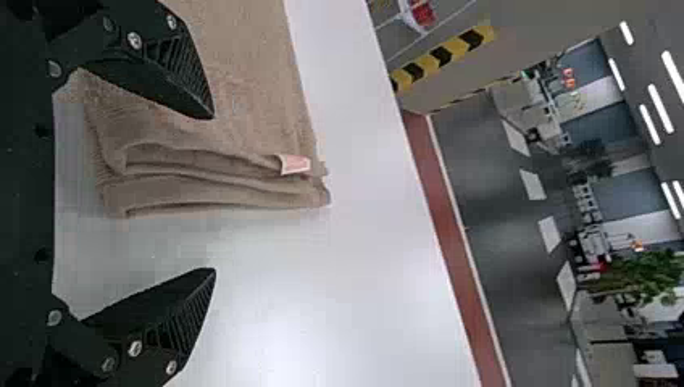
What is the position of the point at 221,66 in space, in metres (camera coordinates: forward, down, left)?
(0.258, -0.093, 0.093)

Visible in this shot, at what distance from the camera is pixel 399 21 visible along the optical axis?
2193mm

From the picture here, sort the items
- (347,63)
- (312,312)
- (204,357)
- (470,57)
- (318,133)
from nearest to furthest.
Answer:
(204,357) → (312,312) → (318,133) → (347,63) → (470,57)

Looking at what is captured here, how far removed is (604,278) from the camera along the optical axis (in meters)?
6.94

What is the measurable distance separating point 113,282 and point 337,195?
0.20m

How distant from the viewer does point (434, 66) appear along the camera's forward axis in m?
2.12

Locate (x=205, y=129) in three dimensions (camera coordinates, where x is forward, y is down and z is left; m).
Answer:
(0.229, -0.041, 0.093)

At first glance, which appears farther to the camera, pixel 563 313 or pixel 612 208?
pixel 612 208

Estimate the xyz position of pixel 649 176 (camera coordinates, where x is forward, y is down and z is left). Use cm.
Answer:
(1070.3, -47.8, -931.8)

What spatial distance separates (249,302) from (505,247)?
159.03 inches

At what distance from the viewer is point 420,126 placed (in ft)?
9.57

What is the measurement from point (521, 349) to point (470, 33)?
2.82 metres

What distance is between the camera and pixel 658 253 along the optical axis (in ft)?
23.78

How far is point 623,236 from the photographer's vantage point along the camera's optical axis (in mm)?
10959

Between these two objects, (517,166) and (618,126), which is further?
(618,126)

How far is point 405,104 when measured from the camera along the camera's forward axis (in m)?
2.58

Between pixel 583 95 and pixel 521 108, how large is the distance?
17.352 ft

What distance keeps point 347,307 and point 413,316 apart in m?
0.11

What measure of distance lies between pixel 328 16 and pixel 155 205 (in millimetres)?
331

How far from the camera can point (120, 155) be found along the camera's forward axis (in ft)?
0.61

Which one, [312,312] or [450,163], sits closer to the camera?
[312,312]

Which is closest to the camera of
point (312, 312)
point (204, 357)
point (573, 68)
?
point (204, 357)

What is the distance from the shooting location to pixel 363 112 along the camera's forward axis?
1.390 ft
